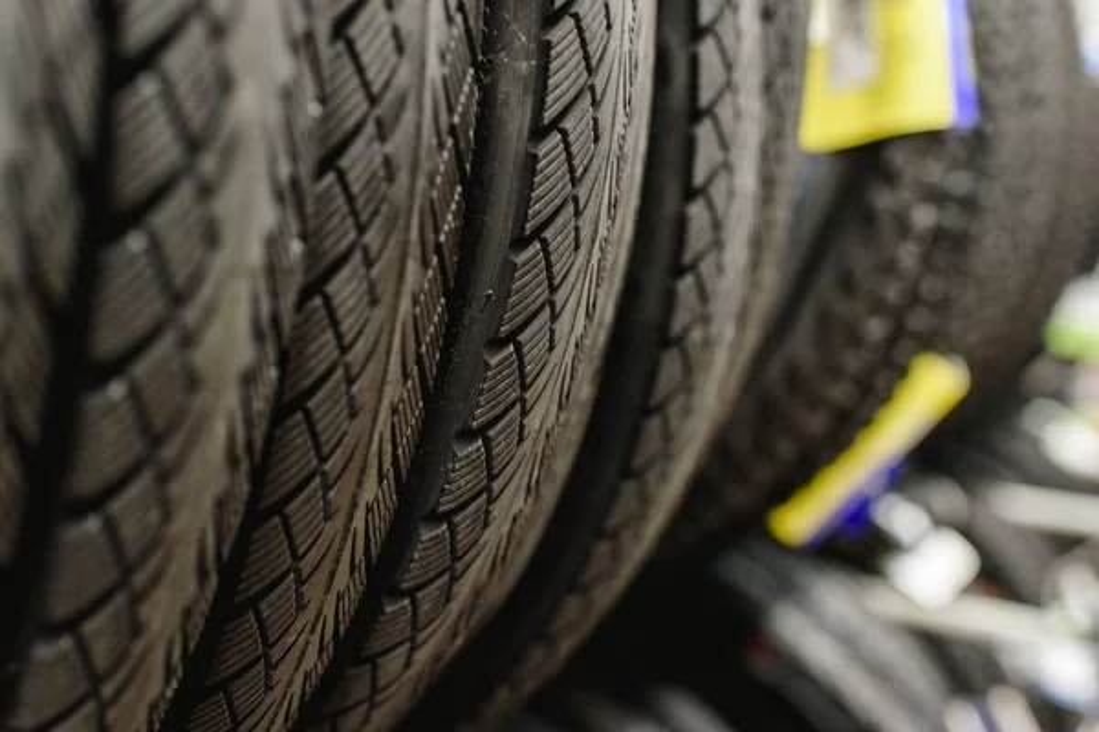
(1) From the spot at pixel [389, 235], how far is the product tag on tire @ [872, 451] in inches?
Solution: 13.1 inches
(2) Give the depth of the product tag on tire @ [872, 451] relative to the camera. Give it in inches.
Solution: 28.8 inches
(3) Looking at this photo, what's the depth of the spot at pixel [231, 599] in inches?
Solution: 18.4 inches
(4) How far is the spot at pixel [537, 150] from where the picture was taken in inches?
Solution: 18.7 inches
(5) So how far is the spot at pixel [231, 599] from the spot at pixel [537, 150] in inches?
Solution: 5.4 inches
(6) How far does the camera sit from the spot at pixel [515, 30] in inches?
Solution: 18.5 inches
